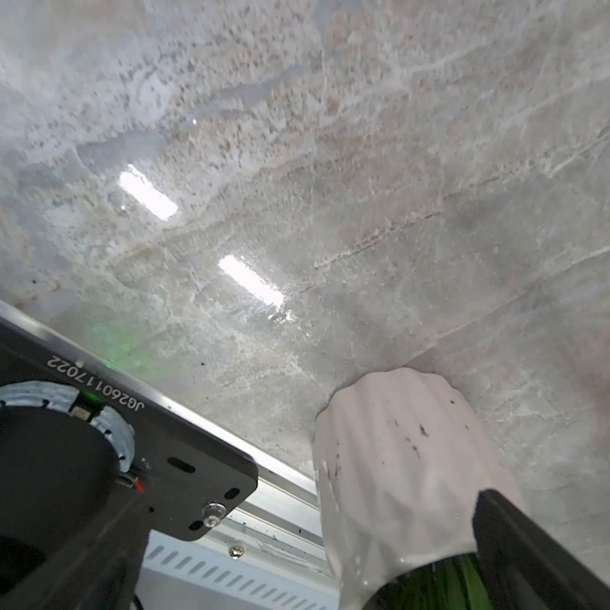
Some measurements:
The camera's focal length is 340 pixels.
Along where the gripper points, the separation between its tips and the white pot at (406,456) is 0.037 m.
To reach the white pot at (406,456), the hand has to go right.
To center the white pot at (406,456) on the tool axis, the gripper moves 0.038 m to the right and 0.025 m down.
